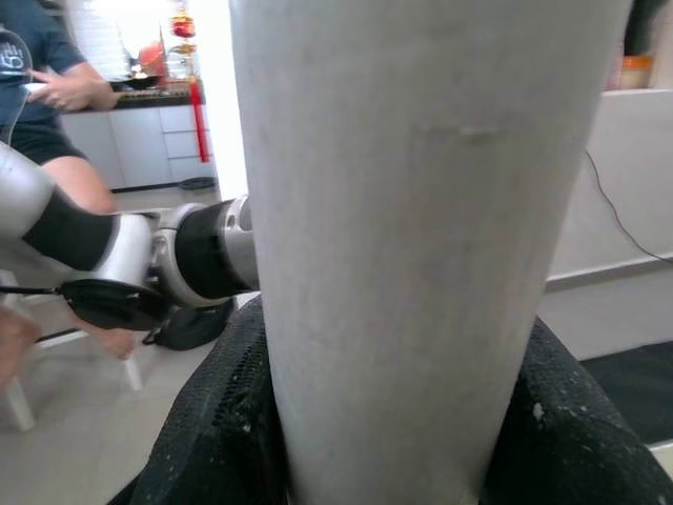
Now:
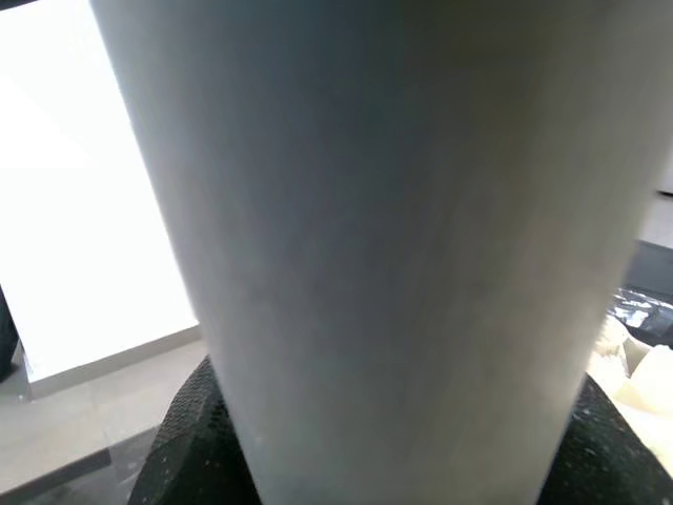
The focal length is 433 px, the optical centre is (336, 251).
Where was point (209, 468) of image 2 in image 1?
on the gripper
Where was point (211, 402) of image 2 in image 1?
on the gripper
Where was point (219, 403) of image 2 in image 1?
on the gripper
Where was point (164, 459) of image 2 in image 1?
on the gripper
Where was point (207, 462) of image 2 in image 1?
on the gripper
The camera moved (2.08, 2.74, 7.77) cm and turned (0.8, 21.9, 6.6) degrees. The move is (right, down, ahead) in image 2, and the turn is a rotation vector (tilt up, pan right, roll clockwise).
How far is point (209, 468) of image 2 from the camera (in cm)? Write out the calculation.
Same point in image 1: it moves with the camera, so can't triangulate
Depth by eye: about 6.0 cm
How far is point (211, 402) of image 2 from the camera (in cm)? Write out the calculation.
Same point in image 1: it moves with the camera, so can't triangulate
Depth by eye: about 6.7 cm
